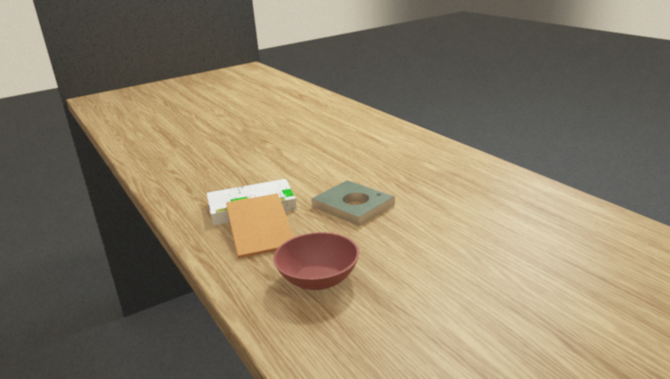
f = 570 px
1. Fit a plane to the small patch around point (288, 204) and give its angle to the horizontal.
Approximately 89 deg
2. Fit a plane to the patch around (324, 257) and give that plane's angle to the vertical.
Approximately 48 deg
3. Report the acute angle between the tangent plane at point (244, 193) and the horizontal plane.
Approximately 0 deg
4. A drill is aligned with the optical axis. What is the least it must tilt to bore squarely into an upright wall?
Approximately 26 deg
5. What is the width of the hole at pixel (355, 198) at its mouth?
Approximately 41 mm
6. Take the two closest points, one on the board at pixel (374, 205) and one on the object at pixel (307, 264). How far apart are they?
Approximately 86 mm
